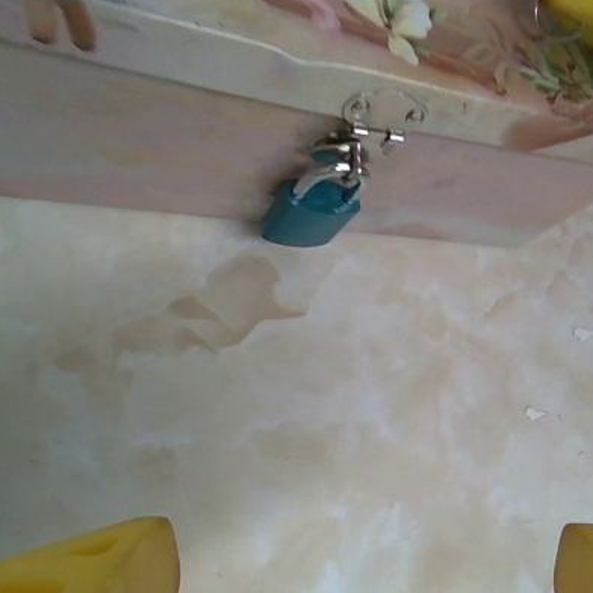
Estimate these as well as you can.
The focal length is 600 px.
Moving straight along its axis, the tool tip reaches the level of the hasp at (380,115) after 0.087 metres.
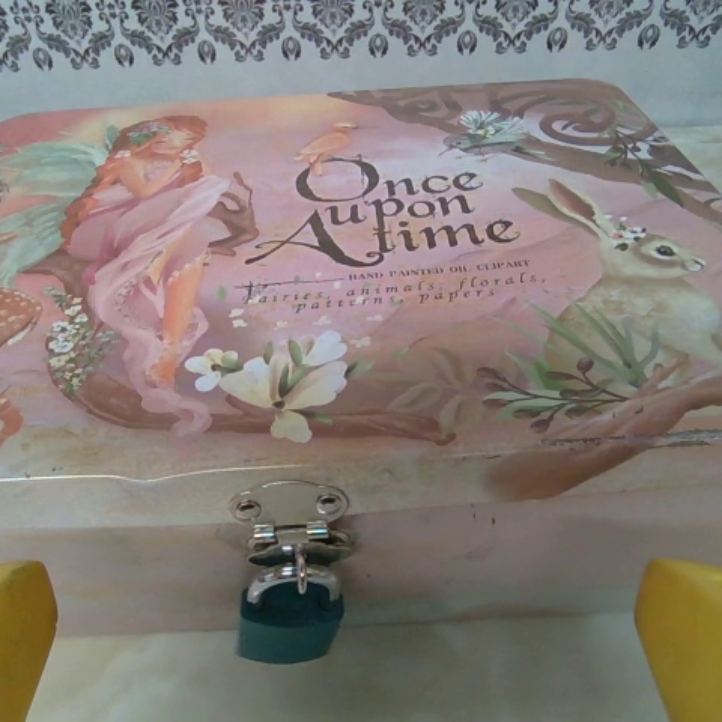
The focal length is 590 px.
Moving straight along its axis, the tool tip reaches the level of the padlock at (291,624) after 0.028 metres.
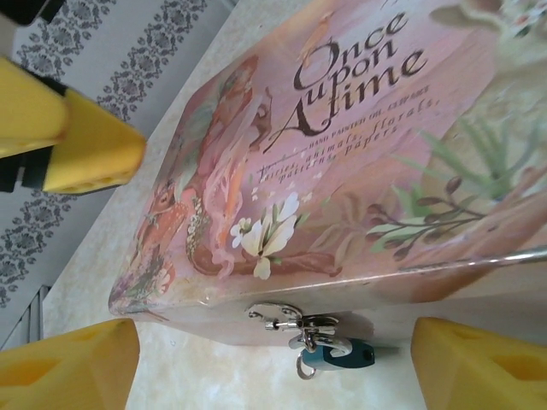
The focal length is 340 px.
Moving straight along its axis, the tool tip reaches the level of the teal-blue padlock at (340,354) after 0.030 metres.
